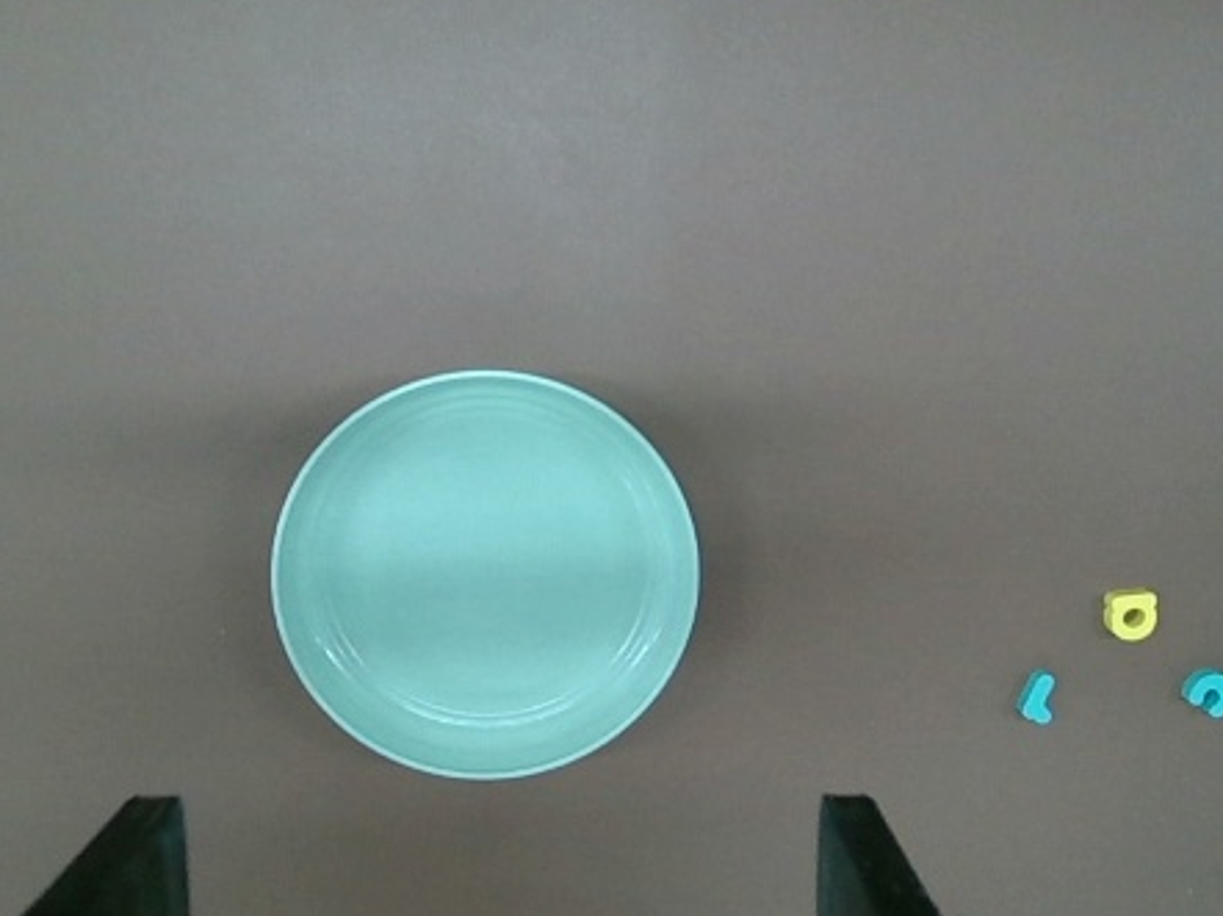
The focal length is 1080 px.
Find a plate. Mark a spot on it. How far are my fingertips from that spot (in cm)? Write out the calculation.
Where the fingertips would meet: at (505, 818), depth ≈ 16.4 cm
Plate: at (488, 552), depth ≈ 51.8 cm
Forward = object depth - fingertip depth = 51.8 - 16.4 = 35.4 cm
Right of the fingertips ≈ -3.0 cm
Down from the fingertips ≈ 0.5 cm
Total distance = √(forward² + right² + down²) = √(35.4² + (-3.0)² + 0.5²) = 35.5 cm
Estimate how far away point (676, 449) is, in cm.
52.1
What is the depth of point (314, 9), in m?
0.478
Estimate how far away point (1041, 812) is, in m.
0.565
